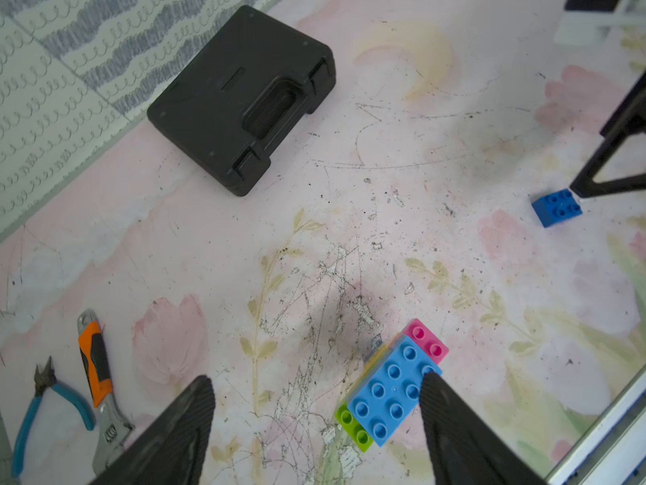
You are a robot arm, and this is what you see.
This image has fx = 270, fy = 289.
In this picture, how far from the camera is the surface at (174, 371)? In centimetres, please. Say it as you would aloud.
Thirty-five centimetres
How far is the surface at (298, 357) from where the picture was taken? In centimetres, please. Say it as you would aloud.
Thirty-three centimetres
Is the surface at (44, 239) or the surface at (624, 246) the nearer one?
The surface at (624, 246)
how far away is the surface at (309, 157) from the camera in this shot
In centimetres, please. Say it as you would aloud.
Forty centimetres
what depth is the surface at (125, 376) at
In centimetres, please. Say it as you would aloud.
Thirty-six centimetres
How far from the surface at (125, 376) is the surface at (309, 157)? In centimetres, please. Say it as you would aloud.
Thirty-eight centimetres
